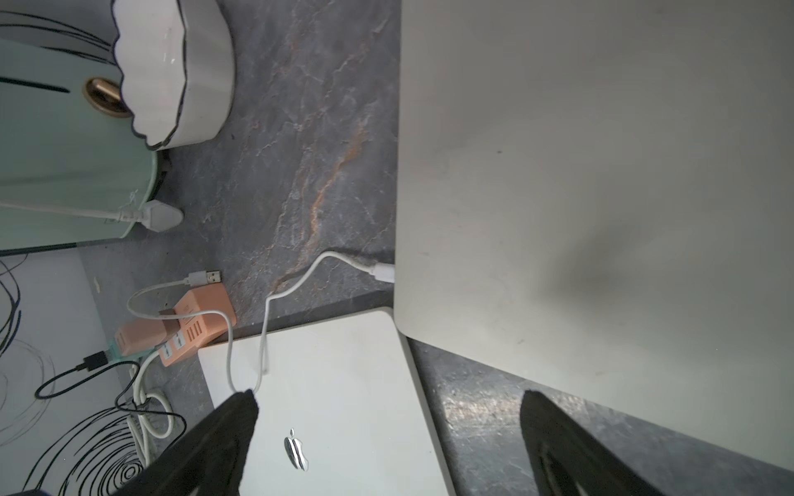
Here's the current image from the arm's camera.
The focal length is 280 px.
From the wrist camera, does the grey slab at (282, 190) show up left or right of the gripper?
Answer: Left.
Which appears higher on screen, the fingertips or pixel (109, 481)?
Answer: The fingertips.
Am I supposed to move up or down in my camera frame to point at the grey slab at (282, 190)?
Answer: Up.
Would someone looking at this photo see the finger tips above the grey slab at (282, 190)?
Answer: No.
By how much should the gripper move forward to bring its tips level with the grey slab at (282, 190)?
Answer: 163 millimetres.
